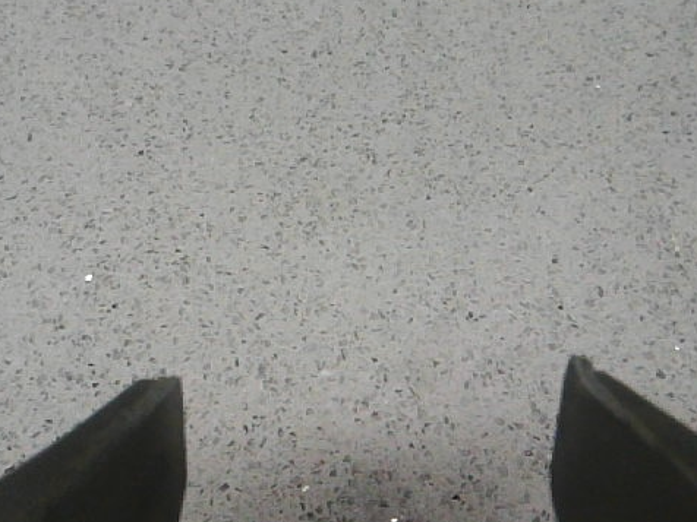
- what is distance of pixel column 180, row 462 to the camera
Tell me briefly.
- 11.2 cm from the camera.
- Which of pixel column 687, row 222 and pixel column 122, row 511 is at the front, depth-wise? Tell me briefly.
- Pixel column 122, row 511, by the look of it.
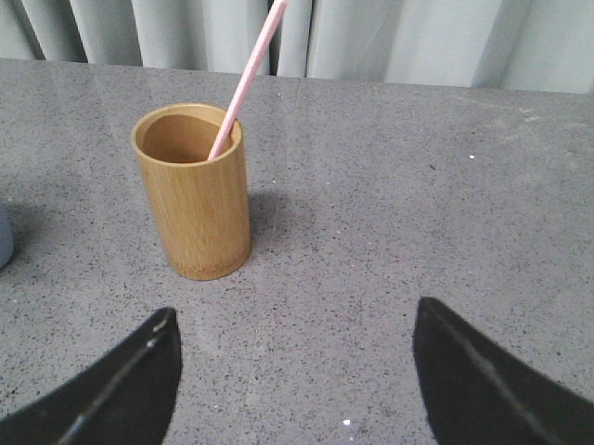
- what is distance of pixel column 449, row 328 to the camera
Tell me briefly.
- 9.5 cm from the camera.
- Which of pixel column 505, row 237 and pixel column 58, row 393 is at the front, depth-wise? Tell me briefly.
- Pixel column 58, row 393, by the look of it.
